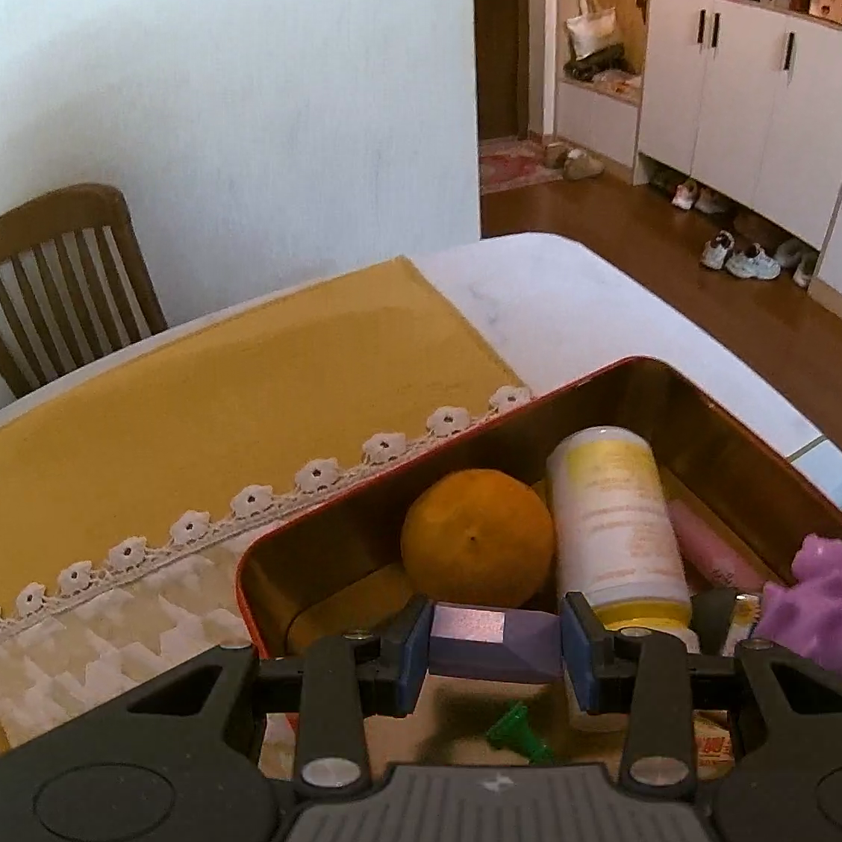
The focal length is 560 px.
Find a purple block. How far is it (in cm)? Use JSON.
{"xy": [474, 642], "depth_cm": 13.6}
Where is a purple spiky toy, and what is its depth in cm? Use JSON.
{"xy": [839, 618], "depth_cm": 12.3}
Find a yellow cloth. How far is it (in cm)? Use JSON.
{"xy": [230, 406], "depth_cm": 29.2}
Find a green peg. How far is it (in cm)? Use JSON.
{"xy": [511, 733], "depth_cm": 17.5}
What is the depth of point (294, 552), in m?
0.178
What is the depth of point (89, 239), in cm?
66.6
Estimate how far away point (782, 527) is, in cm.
19.8
